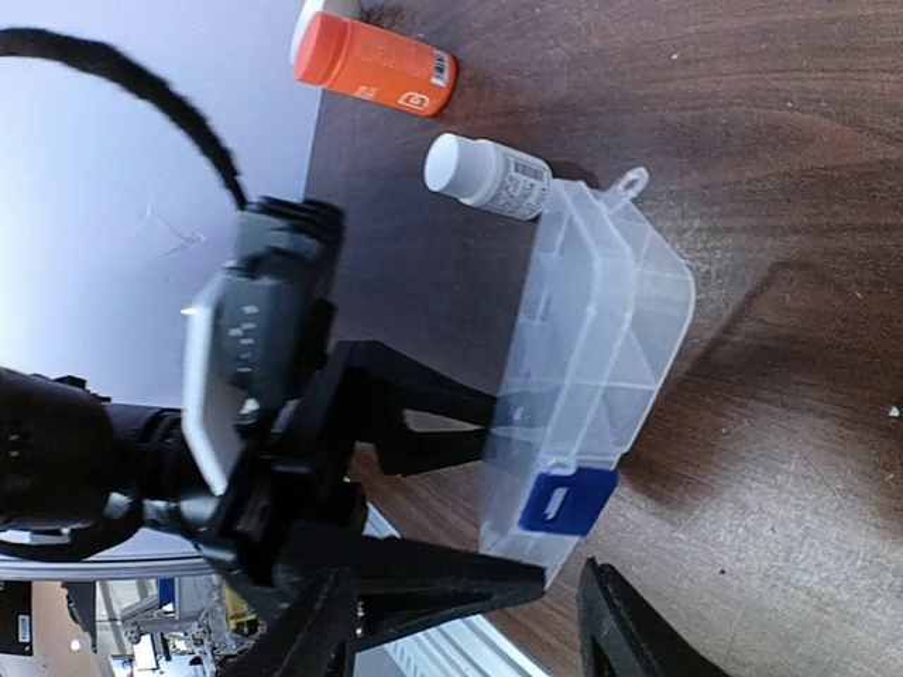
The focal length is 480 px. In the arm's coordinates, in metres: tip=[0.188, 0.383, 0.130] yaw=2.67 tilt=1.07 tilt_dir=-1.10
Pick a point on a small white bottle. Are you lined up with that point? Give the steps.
Small white bottle: pixel (494, 177)
Where the gripper would land if lowered vertically: (719, 496)
Error right in the image: about -0.077 m
Error up in the image: about 0.142 m
Image right, in the arm's axes = (cos(yaw), sin(yaw)) = (cos(2.67), sin(2.67)) = (-0.891, 0.454)
Image up, in the arm's axes = (-sin(yaw), cos(yaw)) = (-0.454, -0.891)
Move = error right * image right + error up * image up = -0.077 * (-0.891, 0.454) + 0.142 * (-0.454, -0.891) = (0.004, -0.161) m
Goal = tip + move = (0.188, 0.383) + (0.004, -0.161) = (0.192, 0.222) m
Length of the move = sqrt(0.004^2 + (-0.161)^2) = 0.161 m
Lined up (within 0.02 m)? 0.161 >= 0.02, so no
